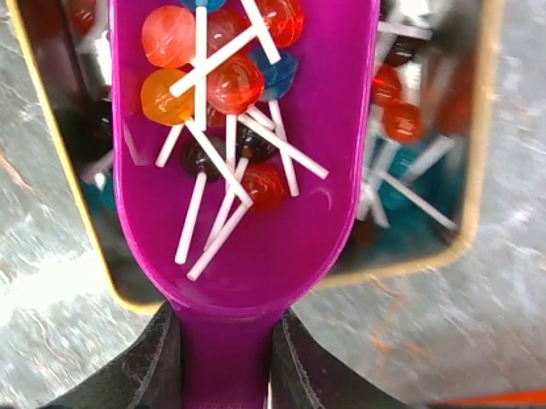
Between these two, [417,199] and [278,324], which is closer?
[278,324]

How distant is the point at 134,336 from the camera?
21.8 centimetres

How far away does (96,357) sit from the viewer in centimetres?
21.7

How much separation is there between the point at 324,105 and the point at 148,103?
0.04 meters

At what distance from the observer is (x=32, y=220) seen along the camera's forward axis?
198 millimetres

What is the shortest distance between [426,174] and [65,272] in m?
0.15

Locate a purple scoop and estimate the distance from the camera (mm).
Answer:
(251,274), 118 mm

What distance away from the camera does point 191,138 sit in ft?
0.41

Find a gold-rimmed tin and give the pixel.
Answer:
(99, 208)

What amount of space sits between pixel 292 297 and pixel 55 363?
0.15 metres

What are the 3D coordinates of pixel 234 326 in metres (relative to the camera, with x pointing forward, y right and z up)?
(0.115, -0.009, -0.028)

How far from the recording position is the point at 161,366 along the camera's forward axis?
0.307 feet

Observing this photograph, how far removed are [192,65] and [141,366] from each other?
6.5cm

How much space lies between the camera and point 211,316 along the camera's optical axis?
4.43 inches

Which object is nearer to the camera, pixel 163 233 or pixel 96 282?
pixel 163 233

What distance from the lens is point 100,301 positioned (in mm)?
211

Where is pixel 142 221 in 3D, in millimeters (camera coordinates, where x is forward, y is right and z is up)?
(115, -29, -4)

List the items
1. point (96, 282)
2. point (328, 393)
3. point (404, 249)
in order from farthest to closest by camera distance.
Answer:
point (96, 282) → point (404, 249) → point (328, 393)

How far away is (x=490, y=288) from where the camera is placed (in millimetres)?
238
